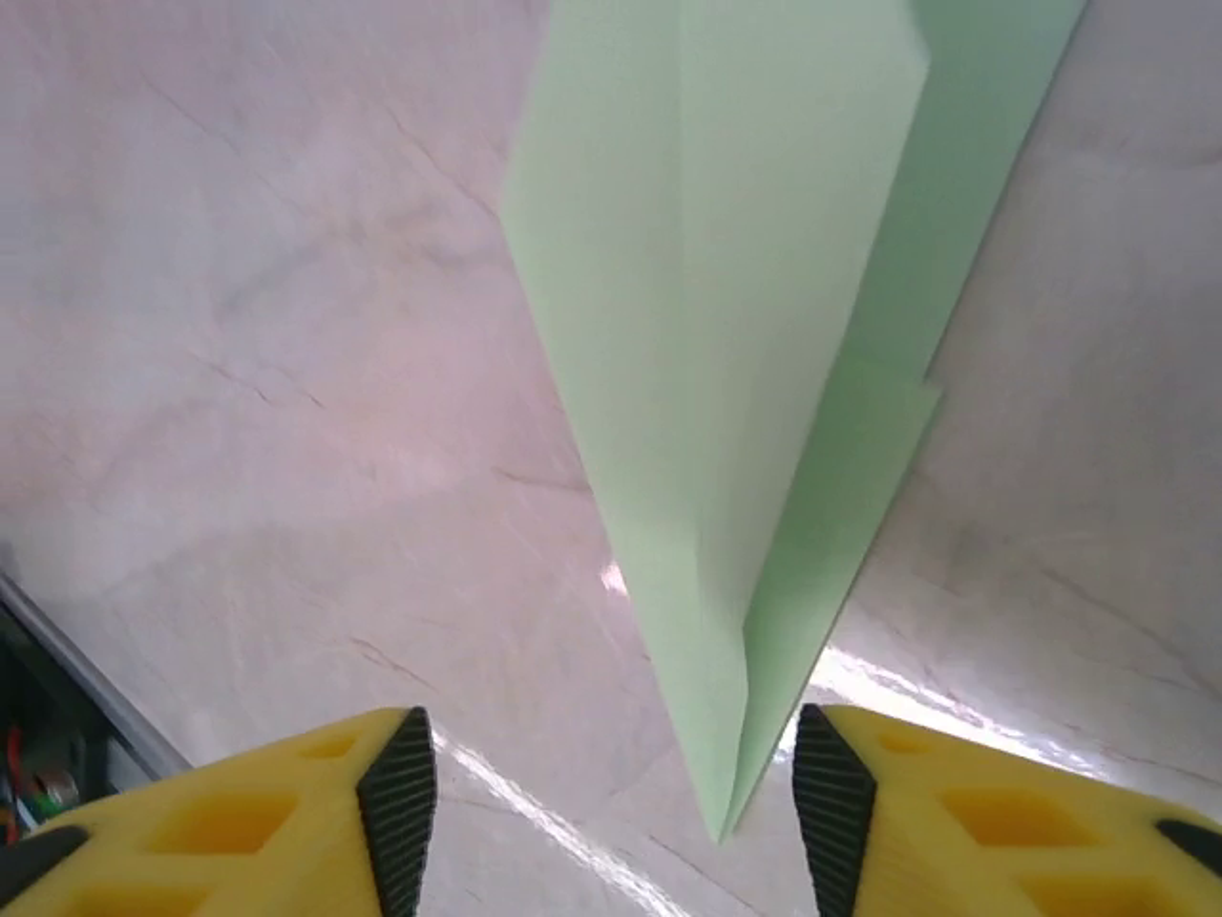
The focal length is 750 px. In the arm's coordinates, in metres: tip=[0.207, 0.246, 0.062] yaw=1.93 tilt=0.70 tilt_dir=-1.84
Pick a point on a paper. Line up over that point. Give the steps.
Paper: at (711, 144)
Where the gripper would land: (773, 637)
Offset right in the picture ≈ -0.011 m
Offset up in the picture ≈ 0.088 m
Picture right, in the arm's axes = (cos(yaw), sin(yaw)) = (cos(1.93), sin(1.93)) = (-0.352, 0.936)
Picture up, in the arm's axes = (-sin(yaw), cos(yaw)) = (-0.936, -0.352)
Move = offset right * picture right + offset up * picture up = -0.011 * (-0.352, 0.936) + 0.088 * (-0.936, -0.352) = (-0.078, -0.041) m
Target = tip + move = (0.207, 0.246) + (-0.078, -0.041) = (0.129, 0.205) m
Distance to move = sqrt((-0.078)^2 + (-0.041)^2) = 0.088 m
Already lined up (within 0.02 m)? 0.088 >= 0.02, so no
